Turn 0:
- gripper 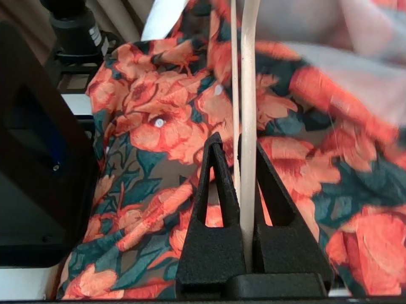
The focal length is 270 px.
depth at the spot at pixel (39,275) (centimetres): 34.8
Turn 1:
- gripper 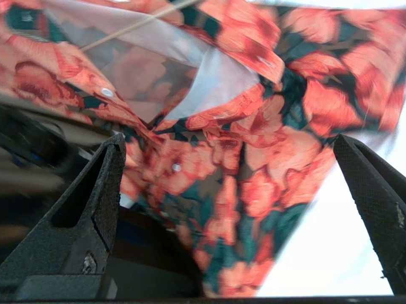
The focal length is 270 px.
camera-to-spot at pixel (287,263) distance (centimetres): 34.4
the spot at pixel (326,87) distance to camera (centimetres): 33.1
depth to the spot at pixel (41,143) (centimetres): 60.2
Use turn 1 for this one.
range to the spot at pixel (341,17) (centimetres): 33.5
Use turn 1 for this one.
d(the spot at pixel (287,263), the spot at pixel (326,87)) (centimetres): 22.7
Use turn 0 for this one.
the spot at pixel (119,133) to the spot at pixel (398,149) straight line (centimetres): 34.9
